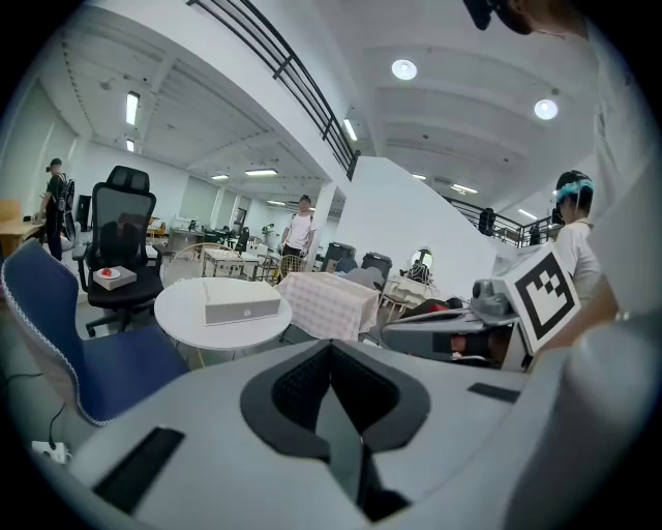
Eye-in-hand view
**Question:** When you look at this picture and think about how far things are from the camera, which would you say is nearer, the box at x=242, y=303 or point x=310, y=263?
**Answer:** The box at x=242, y=303

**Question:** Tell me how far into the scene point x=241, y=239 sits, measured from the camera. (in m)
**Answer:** Roughly 3.66 m

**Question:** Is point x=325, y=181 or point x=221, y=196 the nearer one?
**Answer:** Point x=325, y=181

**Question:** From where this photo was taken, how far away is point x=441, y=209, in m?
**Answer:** Roughly 3.21 m

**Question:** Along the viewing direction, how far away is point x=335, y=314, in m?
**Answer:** Roughly 1.01 m

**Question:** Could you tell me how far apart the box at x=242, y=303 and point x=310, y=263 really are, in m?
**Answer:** Roughly 3.07 m

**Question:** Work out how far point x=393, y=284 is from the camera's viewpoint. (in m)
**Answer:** Roughly 3.13 m

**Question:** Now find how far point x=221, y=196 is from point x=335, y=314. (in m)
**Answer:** Roughly 6.54 m

